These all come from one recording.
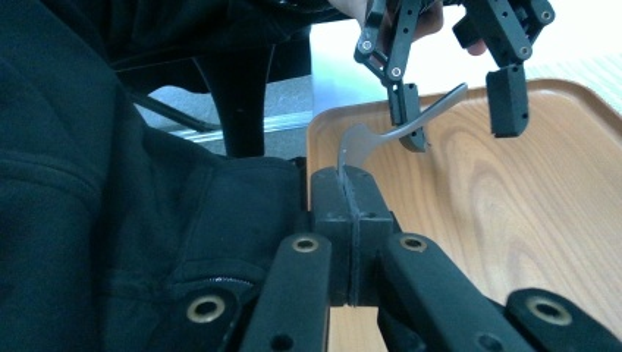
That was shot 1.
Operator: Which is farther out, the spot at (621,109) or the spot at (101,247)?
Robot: The spot at (621,109).
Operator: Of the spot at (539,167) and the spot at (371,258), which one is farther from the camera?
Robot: The spot at (539,167).
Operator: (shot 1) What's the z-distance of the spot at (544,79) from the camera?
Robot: About 309 mm.
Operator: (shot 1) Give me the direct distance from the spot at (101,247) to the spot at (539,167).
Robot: About 326 mm.
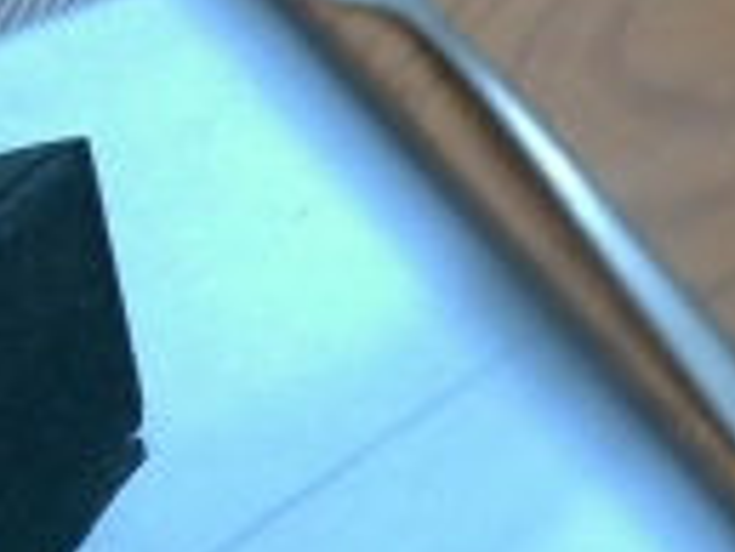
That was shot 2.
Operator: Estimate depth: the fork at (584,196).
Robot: About 208 mm.
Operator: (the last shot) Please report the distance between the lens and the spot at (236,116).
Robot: About 217 mm.
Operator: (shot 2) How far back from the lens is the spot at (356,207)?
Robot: About 211 mm.
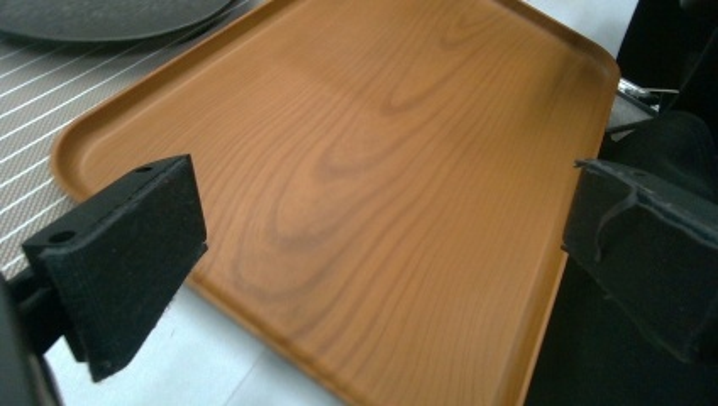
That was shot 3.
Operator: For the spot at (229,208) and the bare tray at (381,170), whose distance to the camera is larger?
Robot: The bare tray at (381,170).
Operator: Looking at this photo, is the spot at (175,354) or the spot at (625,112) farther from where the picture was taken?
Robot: The spot at (625,112).
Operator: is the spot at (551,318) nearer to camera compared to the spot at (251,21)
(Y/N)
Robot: Y.
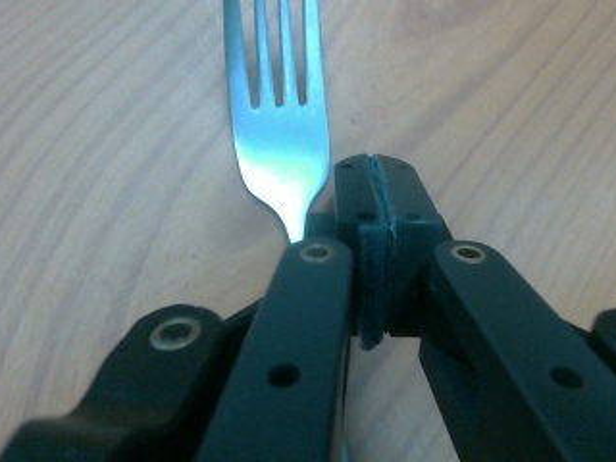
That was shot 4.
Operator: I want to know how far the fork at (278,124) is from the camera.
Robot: About 106 mm.
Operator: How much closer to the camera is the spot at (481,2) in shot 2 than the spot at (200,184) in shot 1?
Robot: 63 mm.
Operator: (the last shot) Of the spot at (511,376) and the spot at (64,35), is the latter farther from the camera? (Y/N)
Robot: Y.
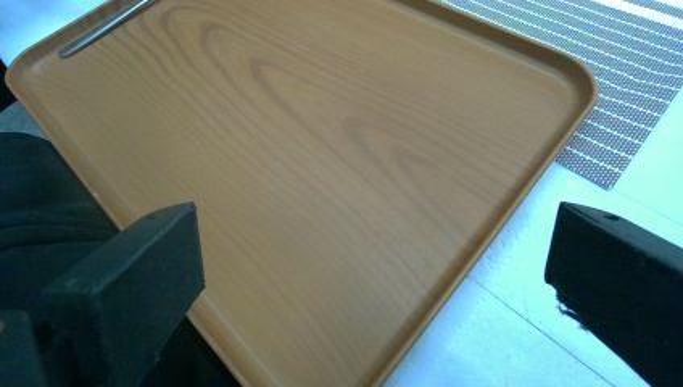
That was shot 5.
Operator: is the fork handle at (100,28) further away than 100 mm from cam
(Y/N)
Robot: Y.
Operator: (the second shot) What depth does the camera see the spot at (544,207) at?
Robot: About 211 mm.
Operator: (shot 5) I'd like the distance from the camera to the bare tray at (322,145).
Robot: About 222 mm.
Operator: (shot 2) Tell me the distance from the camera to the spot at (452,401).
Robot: About 196 mm.
